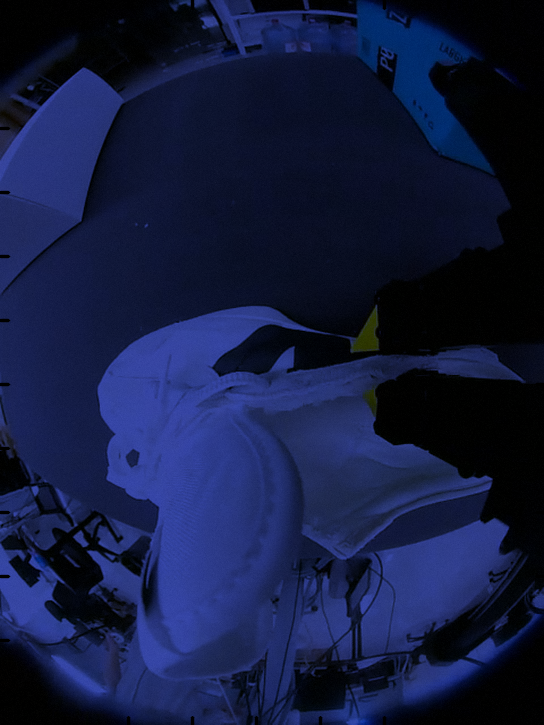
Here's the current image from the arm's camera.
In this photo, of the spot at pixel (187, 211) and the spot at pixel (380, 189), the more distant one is the spot at pixel (187, 211).
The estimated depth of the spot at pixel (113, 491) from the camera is 0.225 m.
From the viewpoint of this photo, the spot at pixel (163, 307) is 0.184 m away.
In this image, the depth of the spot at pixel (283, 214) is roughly 0.160 m.
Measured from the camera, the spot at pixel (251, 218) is 0.164 m away.
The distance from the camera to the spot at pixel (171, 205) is 0.174 m.
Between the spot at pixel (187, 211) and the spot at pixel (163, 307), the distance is 0.089 m.
